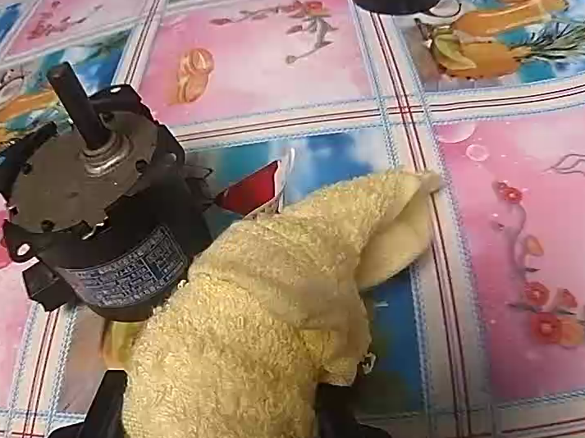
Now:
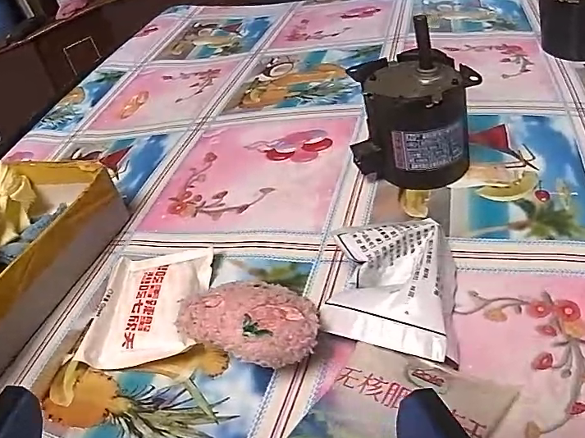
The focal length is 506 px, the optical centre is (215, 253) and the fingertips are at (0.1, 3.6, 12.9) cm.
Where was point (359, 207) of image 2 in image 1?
[51, 360]
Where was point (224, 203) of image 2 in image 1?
out of view
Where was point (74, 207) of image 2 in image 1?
out of view
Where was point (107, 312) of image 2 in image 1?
out of view
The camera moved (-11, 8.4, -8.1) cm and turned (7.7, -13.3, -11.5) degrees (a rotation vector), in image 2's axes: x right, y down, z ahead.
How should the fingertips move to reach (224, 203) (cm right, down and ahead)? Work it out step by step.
In image 1: out of view, so can't triangulate
Depth ≈ 32.0 cm
Right of the camera = (x − centre x) × depth ÷ focal length = (224 − 215) × 32.0 ÷ 506 = 0.6 cm
Down from the camera = (y − centre y) × depth ÷ focal length = (203 − 253) × 32.0 ÷ 506 = -3.2 cm
Offset = (right, down, depth) − fingertips = (0.6, -3.2, 32.0) − (0.1, 3.6, 12.9) = (0.5, -6.8, 19.1) cm
Would closing now pinch that exact spot? no
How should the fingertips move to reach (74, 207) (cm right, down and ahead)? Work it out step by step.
In image 1: out of view, so can't triangulate
Depth ≈ 29.7 cm
Right of the camera ≈ -8.6 cm
Down from the camera ≈ -2.7 cm
Offset = (right, down, depth) − fingertips = (-8.6, -2.7, 29.7) − (0.1, 3.6, 12.9) = (-8.7, -6.3, 16.8) cm
Would closing now pinch that exact spot? no
